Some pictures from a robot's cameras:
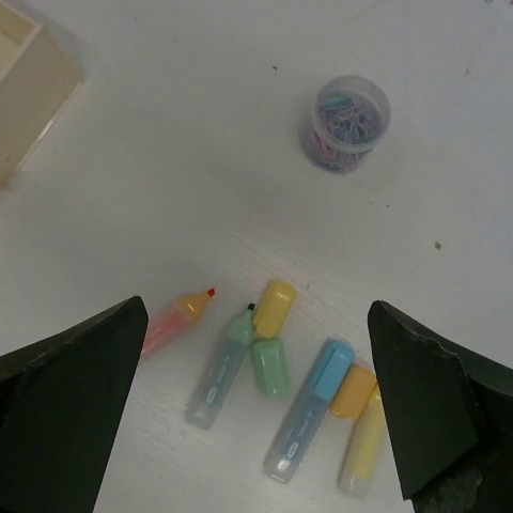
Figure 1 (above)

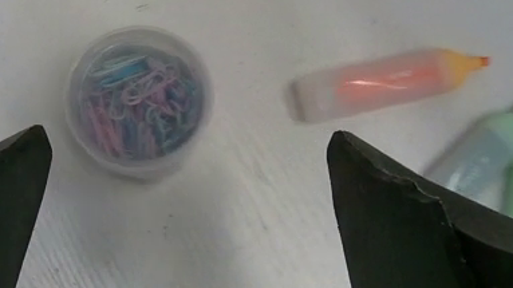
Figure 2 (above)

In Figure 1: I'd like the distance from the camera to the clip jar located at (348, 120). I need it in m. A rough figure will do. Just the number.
0.31
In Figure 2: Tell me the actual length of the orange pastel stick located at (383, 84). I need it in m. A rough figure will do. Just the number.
0.11
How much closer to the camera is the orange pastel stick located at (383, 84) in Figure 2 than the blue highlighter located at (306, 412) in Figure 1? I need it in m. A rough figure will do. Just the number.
0.07
